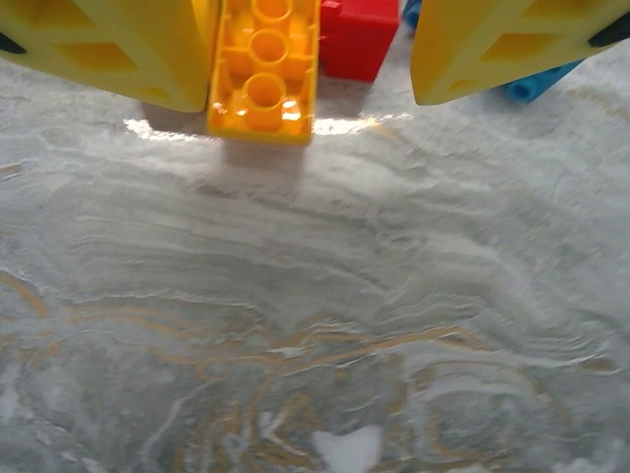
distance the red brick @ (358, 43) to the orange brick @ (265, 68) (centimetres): 3.3
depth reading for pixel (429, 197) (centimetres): 14.1
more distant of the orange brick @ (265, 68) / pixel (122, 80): orange brick @ (265, 68)
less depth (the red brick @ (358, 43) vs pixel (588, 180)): red brick @ (358, 43)
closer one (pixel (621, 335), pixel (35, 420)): pixel (35, 420)
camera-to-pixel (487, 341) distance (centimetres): 13.3
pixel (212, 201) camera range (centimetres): 13.2
